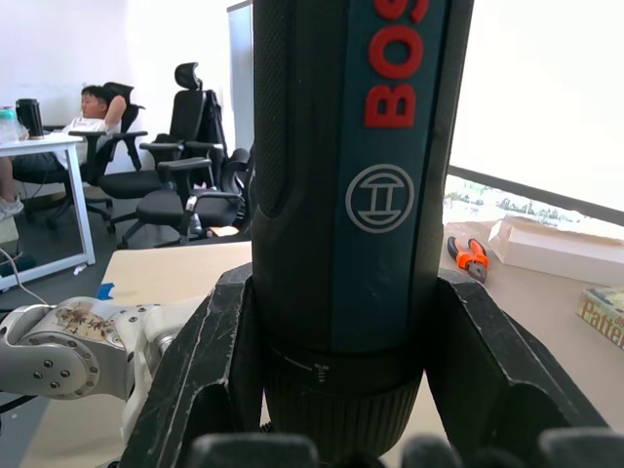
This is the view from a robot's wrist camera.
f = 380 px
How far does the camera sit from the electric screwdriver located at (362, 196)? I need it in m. ~0.062 m
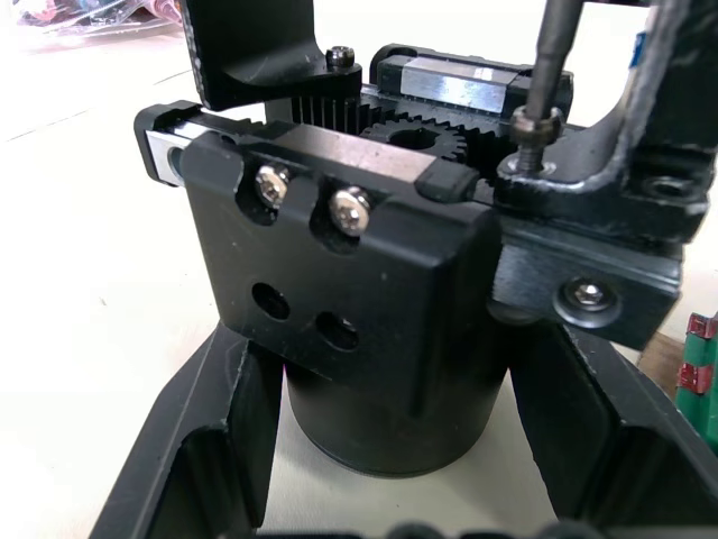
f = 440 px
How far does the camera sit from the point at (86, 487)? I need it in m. ~0.085 m
